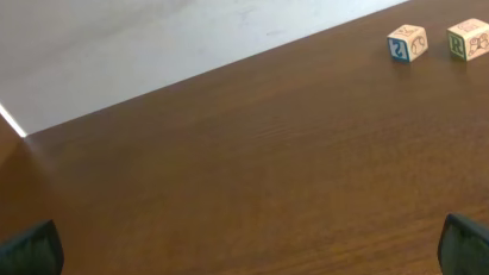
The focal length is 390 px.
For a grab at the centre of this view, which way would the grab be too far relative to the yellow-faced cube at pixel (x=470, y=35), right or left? left
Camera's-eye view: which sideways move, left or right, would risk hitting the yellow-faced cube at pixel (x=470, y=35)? right
